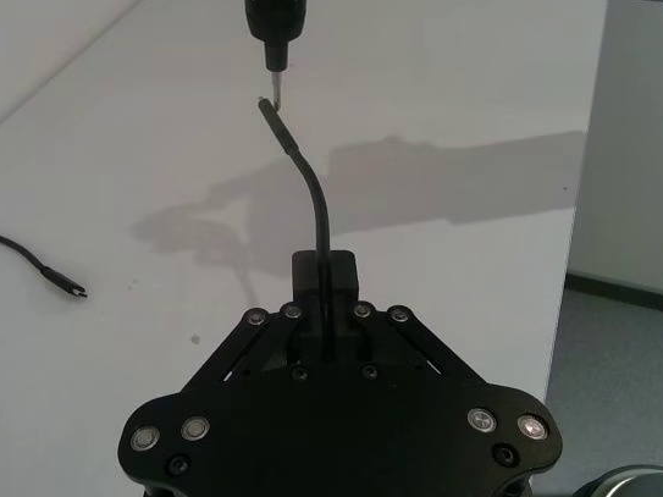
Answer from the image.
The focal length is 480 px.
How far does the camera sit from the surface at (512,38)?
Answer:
42.1 centimeters
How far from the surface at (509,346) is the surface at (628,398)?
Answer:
103.0 centimeters
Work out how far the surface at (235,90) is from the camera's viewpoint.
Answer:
42.3 centimeters
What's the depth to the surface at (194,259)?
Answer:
30.6 centimeters
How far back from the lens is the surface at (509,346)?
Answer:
24.5 centimeters
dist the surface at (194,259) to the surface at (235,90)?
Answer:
18.9 centimeters
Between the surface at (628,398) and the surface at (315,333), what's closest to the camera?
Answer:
the surface at (315,333)
